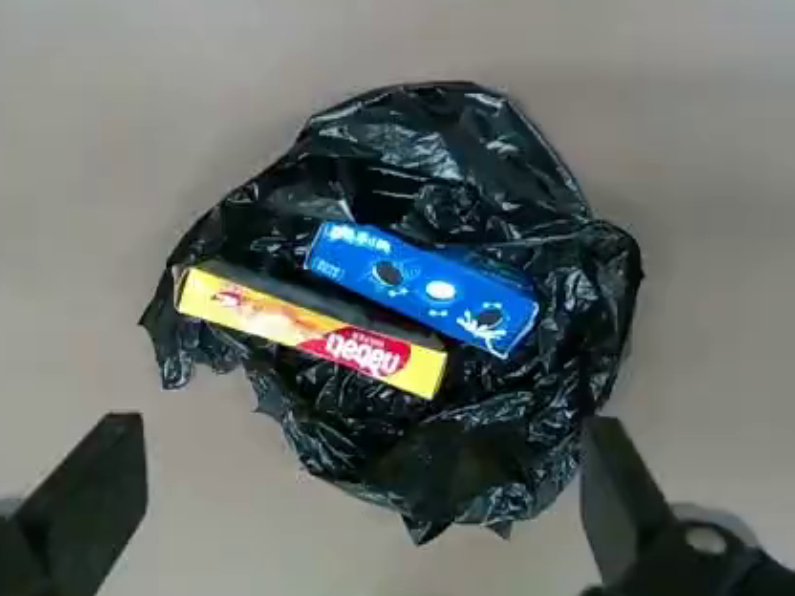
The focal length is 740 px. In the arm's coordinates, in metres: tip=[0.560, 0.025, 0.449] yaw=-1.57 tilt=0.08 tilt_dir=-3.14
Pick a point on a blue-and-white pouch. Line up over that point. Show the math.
Blue-and-white pouch: pixel (423, 289)
Going straight down, the gripper lands at: (403, 153)
Error right in the image ≈ 0.014 m
Error up in the image ≈ -0.109 m
Image right, in the arm's axes = (cos(yaw), sin(yaw)) = (cos(-1.57), sin(-1.57)) = (0.001, -1.000)
Image up, in the arm's axes = (-sin(yaw), cos(yaw)) = (1.000, 0.001)
Move = error right × image right + error up × image up = 0.014 × (0.001, -1.000) + (-0.109) × (1.000, 0.001) = (-0.109, -0.014) m
Goal = tip + move = (0.560, 0.025) + (-0.109, -0.014) = (0.451, 0.011) m
Length of the move = √((-0.109)² + (-0.014)²) = 0.110 m
Lined up to begin with (within 0.02 m)? 0.110 ≥ 0.02, so no
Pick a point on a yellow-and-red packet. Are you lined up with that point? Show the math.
Yellow-and-red packet: pixel (314, 329)
Going straight down, the gripper lands at: (403, 153)
Error right in the image ≈ -0.065 m
Error up in the image ≈ -0.128 m
Image right, in the arm's axes = (cos(yaw), sin(yaw)) = (cos(-1.57), sin(-1.57)) = (0.001, -1.000)
Image up, in the arm's axes = (-sin(yaw), cos(yaw)) = (1.000, 0.001)
Move = error right × image right + error up × image up = -0.065 × (0.001, -1.000) + (-0.128) × (1.000, 0.001) = (-0.128, 0.065) m
Goal = tip + move = (0.560, 0.025) + (-0.128, 0.065) = (0.432, 0.090) m
Length of the move = √((-0.128)² + 0.065²) = 0.144 m
Lined up (within 0.02 m)? 0.144 ≥ 0.02, so no
